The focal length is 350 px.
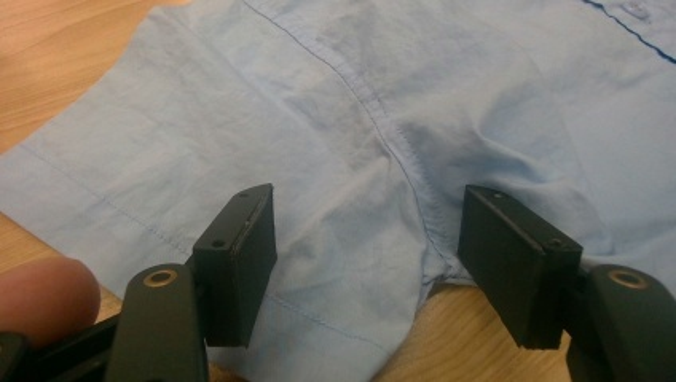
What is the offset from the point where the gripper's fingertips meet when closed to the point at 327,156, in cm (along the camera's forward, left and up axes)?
(0.1, 1.3, 1.9)

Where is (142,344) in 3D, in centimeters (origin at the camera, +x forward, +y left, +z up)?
(5.2, 2.9, -2.3)

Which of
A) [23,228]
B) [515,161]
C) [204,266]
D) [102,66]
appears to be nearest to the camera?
[204,266]

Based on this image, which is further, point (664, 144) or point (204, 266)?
point (664, 144)

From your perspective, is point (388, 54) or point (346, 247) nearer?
point (346, 247)

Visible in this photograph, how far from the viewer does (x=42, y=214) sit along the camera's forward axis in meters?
0.118

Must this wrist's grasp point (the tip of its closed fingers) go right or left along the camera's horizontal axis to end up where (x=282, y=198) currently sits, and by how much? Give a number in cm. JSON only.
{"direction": "left", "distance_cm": 2.7}

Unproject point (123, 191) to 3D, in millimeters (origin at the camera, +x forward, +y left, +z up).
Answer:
(106, 66, 0)

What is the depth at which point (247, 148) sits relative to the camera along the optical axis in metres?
0.117

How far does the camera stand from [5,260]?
107 mm

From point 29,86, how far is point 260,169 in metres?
0.114

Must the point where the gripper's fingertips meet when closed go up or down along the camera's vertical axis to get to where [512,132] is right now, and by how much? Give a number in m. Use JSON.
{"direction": "up", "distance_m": 0.024}

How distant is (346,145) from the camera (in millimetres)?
115

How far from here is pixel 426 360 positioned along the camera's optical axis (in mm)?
89

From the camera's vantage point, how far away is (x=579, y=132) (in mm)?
117

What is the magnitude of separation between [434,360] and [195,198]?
3.26 inches

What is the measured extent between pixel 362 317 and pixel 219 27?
14.0 cm

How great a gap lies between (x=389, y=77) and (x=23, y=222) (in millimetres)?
135

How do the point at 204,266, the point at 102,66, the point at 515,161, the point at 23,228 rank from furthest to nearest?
the point at 102,66 > the point at 23,228 > the point at 515,161 > the point at 204,266

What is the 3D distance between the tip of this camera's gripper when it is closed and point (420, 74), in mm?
52

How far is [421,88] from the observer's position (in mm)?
115

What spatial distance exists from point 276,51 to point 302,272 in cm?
9.5

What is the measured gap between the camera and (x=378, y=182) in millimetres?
104

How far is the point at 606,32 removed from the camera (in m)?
0.151

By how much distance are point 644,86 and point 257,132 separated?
148 millimetres

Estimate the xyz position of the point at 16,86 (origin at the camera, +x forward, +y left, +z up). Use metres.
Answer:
(0.143, 0.133, 0.043)

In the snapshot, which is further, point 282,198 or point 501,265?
point 282,198
